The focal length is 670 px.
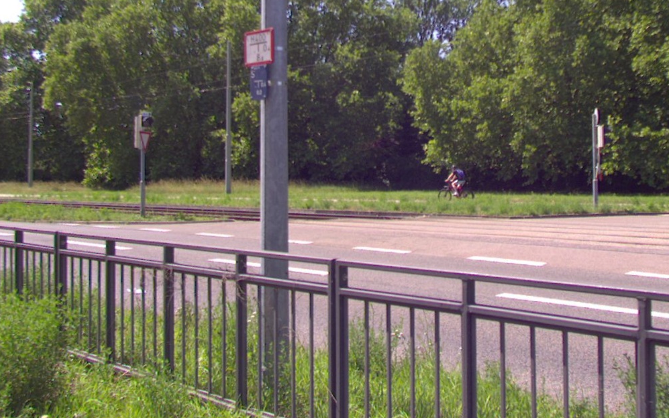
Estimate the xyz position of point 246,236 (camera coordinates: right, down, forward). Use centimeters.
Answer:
(-222, 68, 1756)

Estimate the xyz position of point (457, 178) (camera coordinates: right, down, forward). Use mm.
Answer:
(5841, -1378, 31055)

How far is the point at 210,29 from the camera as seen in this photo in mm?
71462

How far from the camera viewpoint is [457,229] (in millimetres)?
17988

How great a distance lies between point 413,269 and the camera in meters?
10.9

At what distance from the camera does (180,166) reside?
7037 cm

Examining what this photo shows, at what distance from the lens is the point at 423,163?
59216 millimetres

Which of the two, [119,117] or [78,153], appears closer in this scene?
[119,117]

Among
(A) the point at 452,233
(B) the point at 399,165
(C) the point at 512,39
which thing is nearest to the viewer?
(A) the point at 452,233

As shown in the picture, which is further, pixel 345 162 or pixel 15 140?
pixel 15 140

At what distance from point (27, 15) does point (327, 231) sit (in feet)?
234

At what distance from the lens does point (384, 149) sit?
224ft

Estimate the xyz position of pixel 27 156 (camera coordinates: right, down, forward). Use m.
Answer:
(-28.28, -4.82, 64.30)

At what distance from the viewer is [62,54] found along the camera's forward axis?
62937 mm

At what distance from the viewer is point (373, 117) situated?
2249 inches

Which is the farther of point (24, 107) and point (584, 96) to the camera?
point (24, 107)

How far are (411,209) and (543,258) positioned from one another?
13.3 m

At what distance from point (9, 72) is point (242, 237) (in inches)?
2771

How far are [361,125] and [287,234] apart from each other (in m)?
38.6

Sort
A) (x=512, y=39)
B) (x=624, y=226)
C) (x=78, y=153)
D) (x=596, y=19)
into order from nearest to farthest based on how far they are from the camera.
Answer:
1. (x=624, y=226)
2. (x=596, y=19)
3. (x=512, y=39)
4. (x=78, y=153)

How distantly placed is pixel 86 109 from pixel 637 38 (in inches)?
1785

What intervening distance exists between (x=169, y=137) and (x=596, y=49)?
117 ft

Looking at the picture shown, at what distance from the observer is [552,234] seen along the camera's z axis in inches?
626
